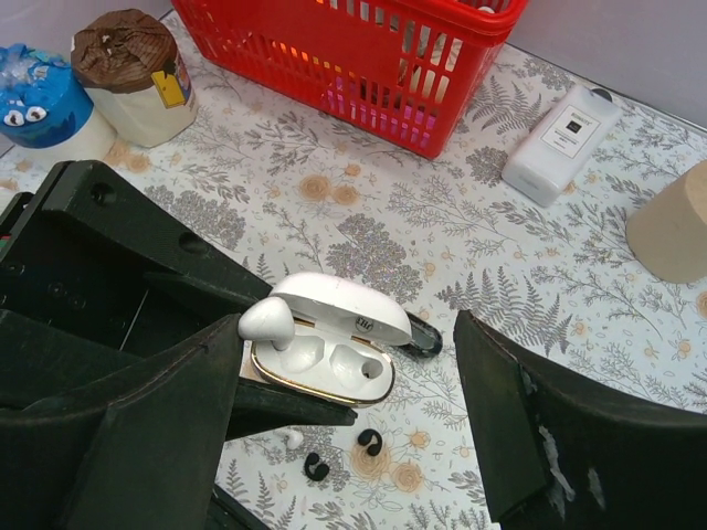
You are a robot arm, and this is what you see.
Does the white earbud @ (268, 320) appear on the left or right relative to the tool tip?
left

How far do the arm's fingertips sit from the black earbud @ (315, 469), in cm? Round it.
~34 cm

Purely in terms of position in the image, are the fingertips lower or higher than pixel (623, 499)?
higher

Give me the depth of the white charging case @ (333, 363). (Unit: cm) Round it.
~15 cm

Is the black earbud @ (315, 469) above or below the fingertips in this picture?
below

